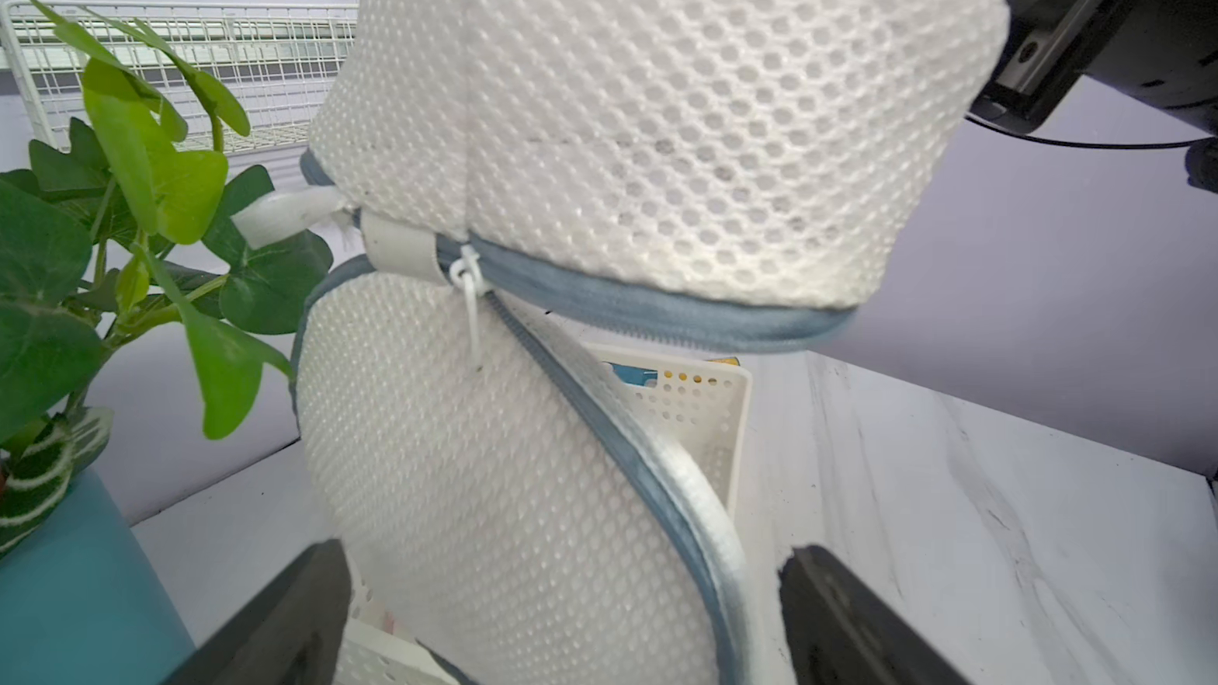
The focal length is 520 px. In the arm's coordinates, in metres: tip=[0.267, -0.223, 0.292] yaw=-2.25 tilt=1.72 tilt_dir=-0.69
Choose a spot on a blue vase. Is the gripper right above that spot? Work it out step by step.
Blue vase: at (37, 645)
Where the gripper would land: below the picture
Gap right in the picture: about -0.204 m
Gap up in the picture: about 0.070 m
Picture right, in the arm's axes = (cos(yaw), sin(yaw)) = (cos(-2.25), sin(-2.25)) = (-0.628, -0.778)
Picture up, in the arm's axes = (-sin(yaw), cos(yaw)) = (0.778, -0.628)
Move = gap right * picture right + gap up * picture up = -0.204 * (-0.628, -0.778) + 0.070 * (0.778, -0.628) = (0.183, 0.115) m
New position = tip + move = (0.267, -0.223) + (0.183, 0.115) = (0.450, -0.108) m
Length of the move = sqrt(0.183^2 + 0.115^2) = 0.216 m
Lined up (within 0.02 m)? 0.216 >= 0.02, so no
